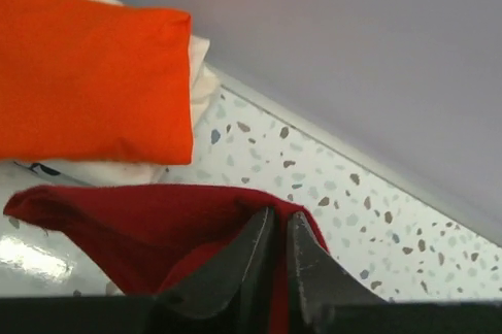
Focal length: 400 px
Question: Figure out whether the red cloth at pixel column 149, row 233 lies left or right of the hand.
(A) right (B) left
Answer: (B) left

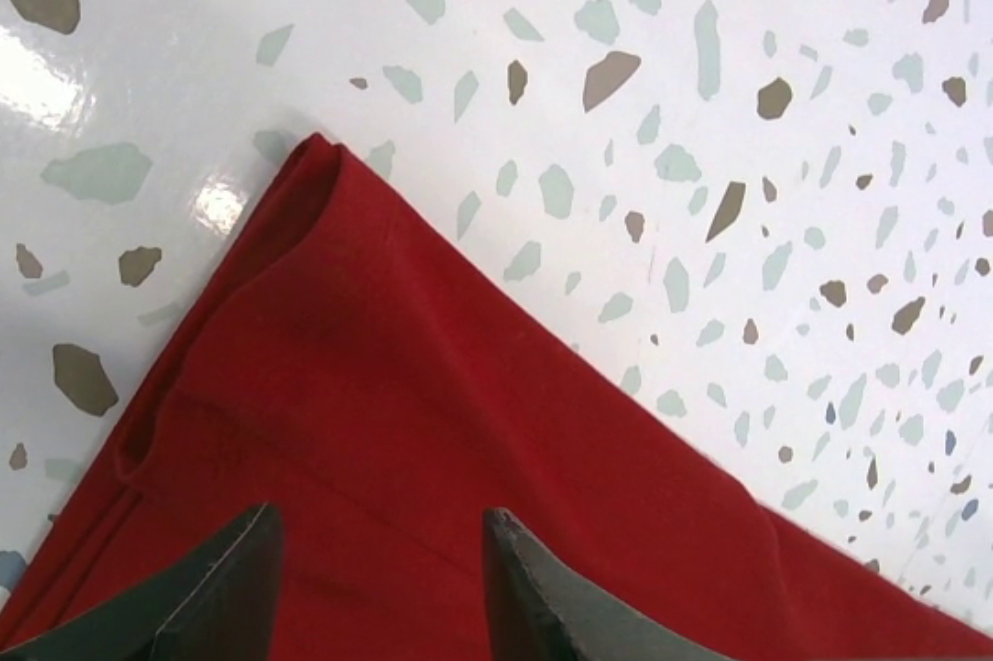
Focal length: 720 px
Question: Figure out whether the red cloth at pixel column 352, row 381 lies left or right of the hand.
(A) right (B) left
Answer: (B) left

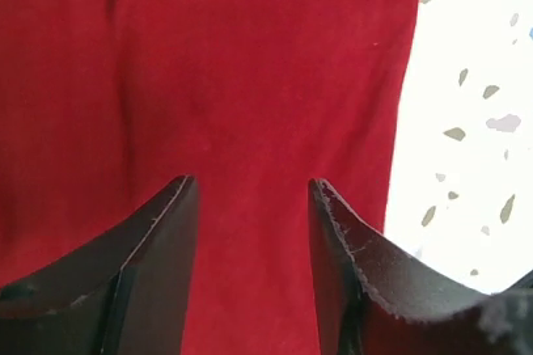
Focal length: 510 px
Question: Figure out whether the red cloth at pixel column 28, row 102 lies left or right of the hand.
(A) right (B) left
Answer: (B) left

